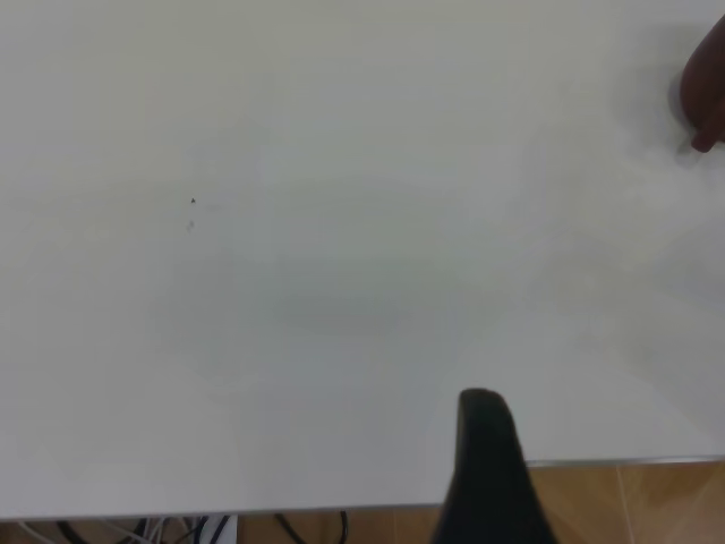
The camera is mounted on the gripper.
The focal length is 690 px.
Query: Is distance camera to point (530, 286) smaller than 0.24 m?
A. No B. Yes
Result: A
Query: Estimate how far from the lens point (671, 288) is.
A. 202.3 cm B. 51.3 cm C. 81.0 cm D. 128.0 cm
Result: B
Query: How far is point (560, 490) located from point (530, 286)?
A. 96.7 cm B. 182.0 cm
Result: A
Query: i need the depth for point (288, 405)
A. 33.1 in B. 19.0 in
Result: B
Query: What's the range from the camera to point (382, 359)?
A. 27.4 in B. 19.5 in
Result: B
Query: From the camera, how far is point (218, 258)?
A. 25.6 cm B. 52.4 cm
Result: B
